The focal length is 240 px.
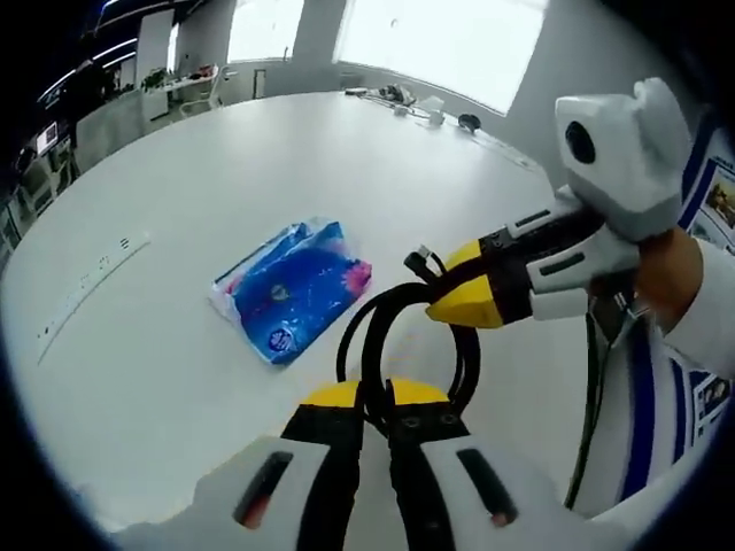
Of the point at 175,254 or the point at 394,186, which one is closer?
the point at 175,254

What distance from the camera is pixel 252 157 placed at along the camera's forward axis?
1.183 ft

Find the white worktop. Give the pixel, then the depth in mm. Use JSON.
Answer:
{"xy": [172, 230], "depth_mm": 219}

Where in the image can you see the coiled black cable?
(402, 333)

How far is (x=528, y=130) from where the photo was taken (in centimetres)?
134.2

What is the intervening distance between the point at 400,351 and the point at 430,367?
1.20 inches

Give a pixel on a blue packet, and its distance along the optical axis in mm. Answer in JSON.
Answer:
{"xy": [293, 287], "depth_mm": 203}

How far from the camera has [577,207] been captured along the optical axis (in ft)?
0.352

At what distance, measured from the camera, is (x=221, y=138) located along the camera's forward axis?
15.97 inches

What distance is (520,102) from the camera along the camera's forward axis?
123.8cm

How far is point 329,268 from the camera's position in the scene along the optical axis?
228 mm

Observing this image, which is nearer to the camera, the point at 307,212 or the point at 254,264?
the point at 254,264

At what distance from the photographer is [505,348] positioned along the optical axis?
226 millimetres

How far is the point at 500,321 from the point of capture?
0.383ft

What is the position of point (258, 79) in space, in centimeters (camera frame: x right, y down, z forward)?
(-133.5, -221.8, 187.3)

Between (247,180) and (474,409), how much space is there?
40.7 centimetres

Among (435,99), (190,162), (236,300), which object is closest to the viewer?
(236,300)

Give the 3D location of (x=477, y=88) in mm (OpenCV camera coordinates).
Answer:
(818, -1473, 1396)

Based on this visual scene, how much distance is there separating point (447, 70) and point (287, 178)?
2.005 metres

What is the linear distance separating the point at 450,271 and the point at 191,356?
0.692ft
